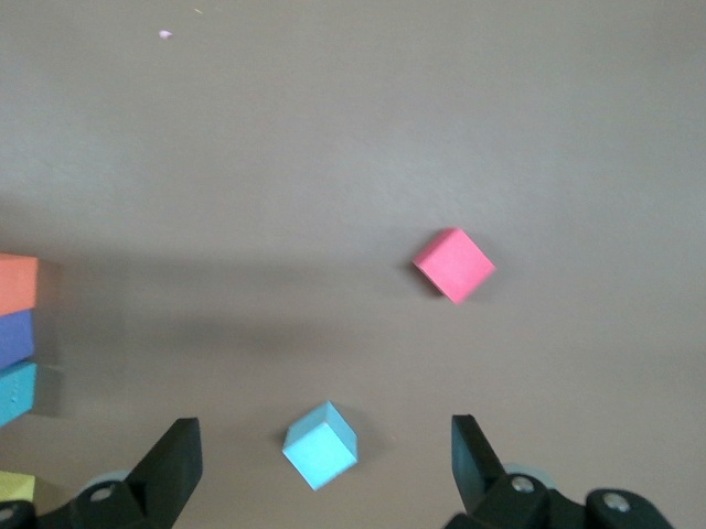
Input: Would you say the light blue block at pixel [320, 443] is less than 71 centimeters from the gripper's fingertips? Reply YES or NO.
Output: YES
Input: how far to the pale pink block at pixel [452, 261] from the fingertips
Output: approximately 0.323 meters
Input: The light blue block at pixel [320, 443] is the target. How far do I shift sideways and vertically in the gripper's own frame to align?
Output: left: 0.026 meters / down: 0.175 meters
